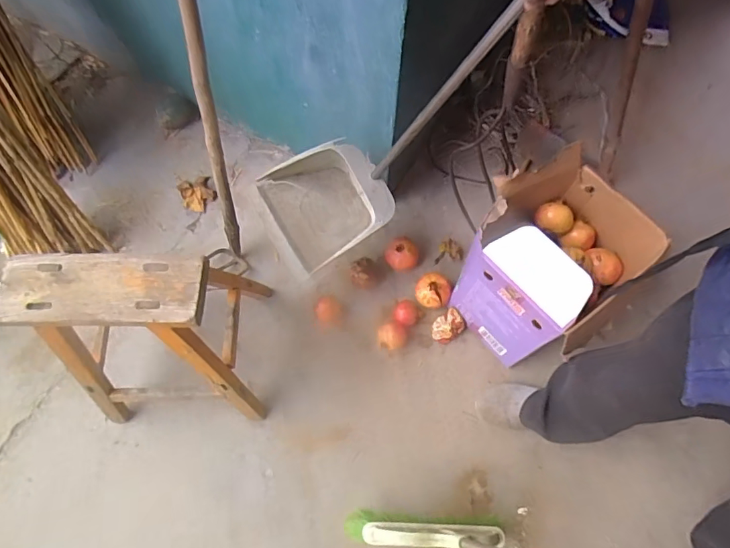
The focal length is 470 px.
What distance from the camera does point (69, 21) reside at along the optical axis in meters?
1.47

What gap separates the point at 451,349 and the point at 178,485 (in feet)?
2.40

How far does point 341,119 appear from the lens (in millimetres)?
1064

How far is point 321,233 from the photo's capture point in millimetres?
1073

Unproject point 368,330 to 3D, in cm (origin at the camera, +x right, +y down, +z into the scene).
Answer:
(1.0, 14.8, 125.4)

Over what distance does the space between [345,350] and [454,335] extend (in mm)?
286

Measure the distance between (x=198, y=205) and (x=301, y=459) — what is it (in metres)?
0.76

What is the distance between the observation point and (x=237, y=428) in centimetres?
115.3

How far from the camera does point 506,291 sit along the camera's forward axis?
0.96 metres

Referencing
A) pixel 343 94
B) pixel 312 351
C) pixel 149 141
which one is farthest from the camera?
pixel 149 141

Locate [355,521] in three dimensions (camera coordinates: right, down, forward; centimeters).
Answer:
(-2.0, 49.9, 95.6)

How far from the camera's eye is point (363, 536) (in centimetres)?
91.5

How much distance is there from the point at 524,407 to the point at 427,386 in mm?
236

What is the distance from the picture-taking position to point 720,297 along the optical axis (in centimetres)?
46.9

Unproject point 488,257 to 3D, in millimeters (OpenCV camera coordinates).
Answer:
(245, -33, 937)

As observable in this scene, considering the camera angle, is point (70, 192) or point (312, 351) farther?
point (70, 192)

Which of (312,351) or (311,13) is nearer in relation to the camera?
(311,13)

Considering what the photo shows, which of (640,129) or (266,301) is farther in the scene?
(640,129)

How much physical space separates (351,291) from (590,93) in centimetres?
99.5

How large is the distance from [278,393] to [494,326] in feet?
1.81

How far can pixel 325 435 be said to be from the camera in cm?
115.6

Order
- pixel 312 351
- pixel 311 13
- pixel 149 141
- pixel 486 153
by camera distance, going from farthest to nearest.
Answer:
pixel 149 141 → pixel 486 153 → pixel 312 351 → pixel 311 13

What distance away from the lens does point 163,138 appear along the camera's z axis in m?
1.50
